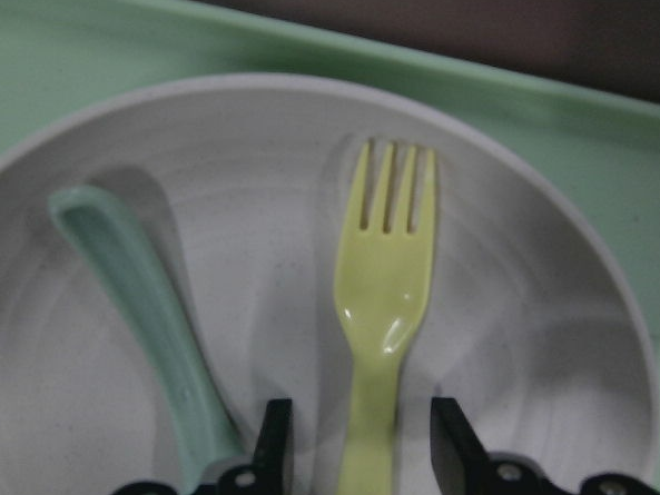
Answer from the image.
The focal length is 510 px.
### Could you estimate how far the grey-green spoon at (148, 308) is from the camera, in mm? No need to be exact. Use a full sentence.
The grey-green spoon at (148, 308) lies at roughly 139 millimetres from the camera.

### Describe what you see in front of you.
A yellow fork and a green utensil are lying in a round, pale grey dish. The dish rests on a light green surface with a raised edge, and a dark area is visible beyond it. The black fingers of your gripper show at the bottom of the view.

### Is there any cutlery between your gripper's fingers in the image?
Yes, the handle of a yellow fork appears between the two fingers.

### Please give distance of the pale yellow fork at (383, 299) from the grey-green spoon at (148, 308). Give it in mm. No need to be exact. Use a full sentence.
Going straight from the pale yellow fork at (383, 299) to the grey-green spoon at (148, 308) covers 63 millimetres.

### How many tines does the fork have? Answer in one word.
Four

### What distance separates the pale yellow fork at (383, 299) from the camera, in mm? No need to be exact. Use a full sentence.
The pale yellow fork at (383, 299) has a depth from the camera of 139 millimetres.

